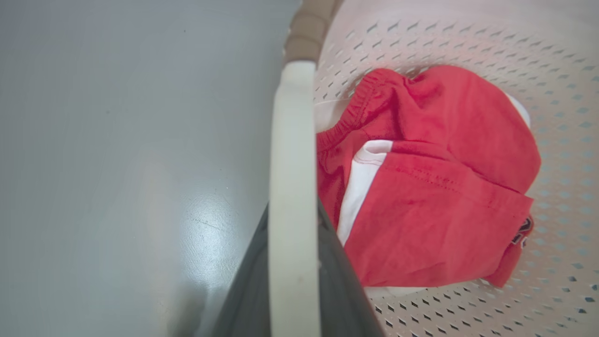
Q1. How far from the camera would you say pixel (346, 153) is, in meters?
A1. approximately 0.169 m

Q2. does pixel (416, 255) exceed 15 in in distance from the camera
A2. no

